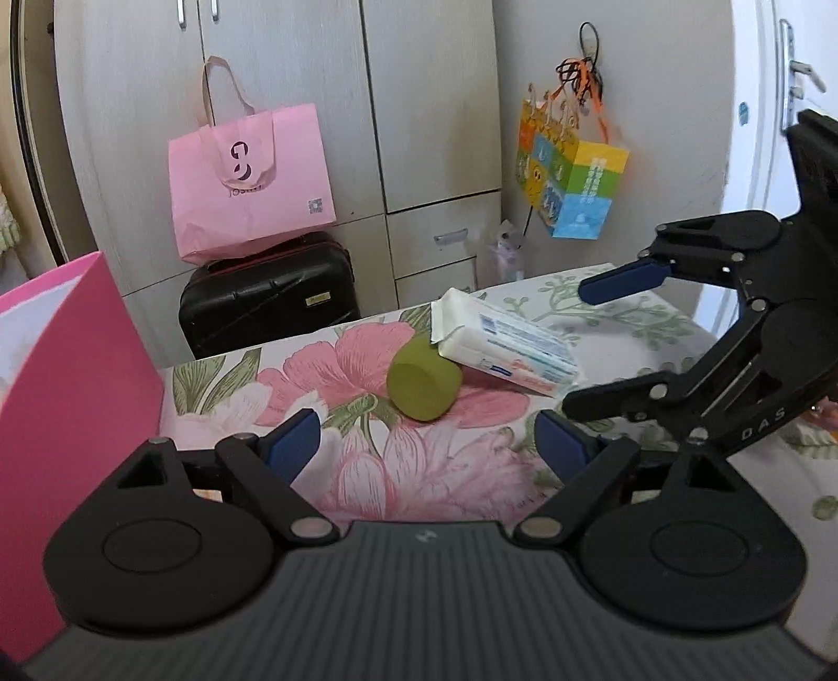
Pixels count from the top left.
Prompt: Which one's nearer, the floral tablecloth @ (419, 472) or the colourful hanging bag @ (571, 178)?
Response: floral tablecloth

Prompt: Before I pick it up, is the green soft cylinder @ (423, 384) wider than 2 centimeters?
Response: yes

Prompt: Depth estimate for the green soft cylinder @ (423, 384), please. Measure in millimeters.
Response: 196

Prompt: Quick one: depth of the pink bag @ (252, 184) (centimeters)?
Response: 65.1

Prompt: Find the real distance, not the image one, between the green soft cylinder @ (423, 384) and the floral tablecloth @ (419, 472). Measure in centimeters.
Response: 4.4

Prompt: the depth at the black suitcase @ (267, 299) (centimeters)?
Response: 67.0

